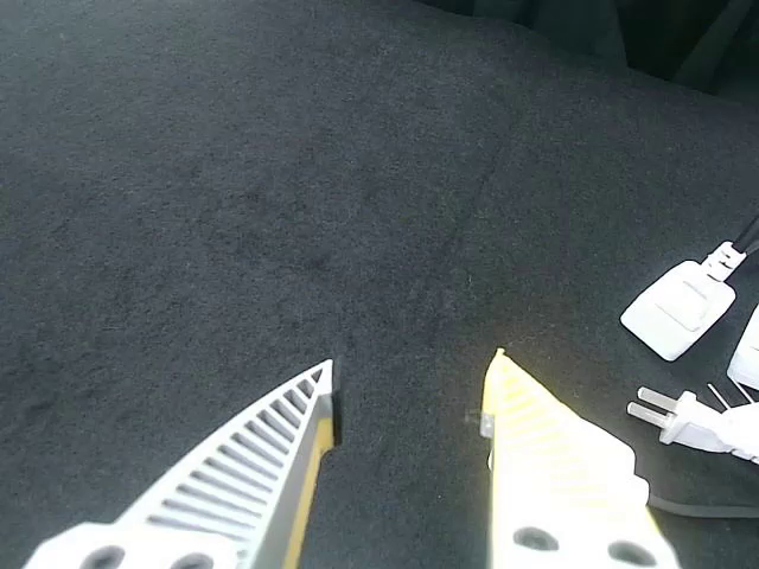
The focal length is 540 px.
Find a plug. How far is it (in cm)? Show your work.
Position in the image: (673, 313)
Endpoints: (644, 342), (735, 250)
Apparent span = sqrt((735 - 644)**2 + (342 - 250)**2) = 129 px
Physical span ~ 5.5 cm
Depth = focal length * physical span / apparent span = 540 * 5.5 / 129 = 23.0 cm
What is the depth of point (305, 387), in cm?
11.6
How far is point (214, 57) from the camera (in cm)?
35.5
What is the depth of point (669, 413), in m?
0.221
